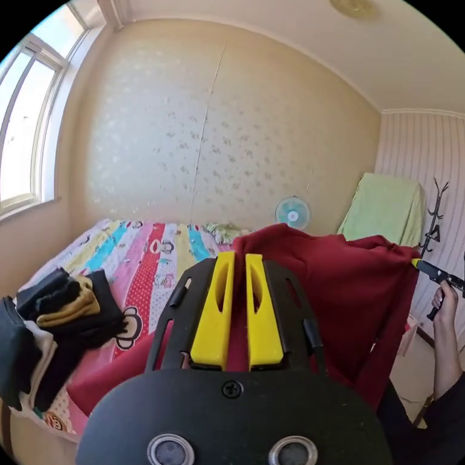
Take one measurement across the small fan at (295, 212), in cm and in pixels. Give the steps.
Real span ≈ 36.4 cm
Edges: (277, 206), (310, 217)
Span in the image = √((310 - 277)² + (217 - 206)²) = 35 px
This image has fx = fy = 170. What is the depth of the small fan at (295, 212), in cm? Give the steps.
Distance from the camera = focal length · real span / span in the image = 170 · 36.4 / 35 = 176.8 cm
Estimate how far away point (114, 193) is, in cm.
143.7
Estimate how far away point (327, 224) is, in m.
2.271
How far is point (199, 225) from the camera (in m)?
1.821
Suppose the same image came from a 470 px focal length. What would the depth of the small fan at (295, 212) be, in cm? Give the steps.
Distance from the camera = focal length · real span / span in the image = 470 · 36.4 / 35 = 488.8 cm
